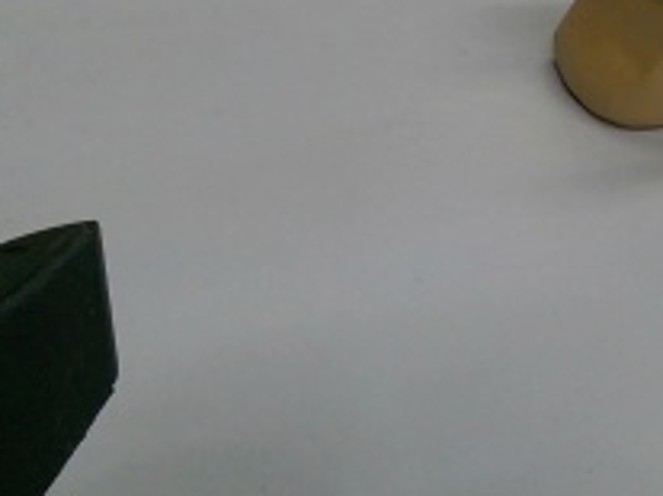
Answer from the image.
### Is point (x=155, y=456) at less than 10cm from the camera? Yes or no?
no

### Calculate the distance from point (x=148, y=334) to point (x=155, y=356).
0.008m

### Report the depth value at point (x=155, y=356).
0.201m

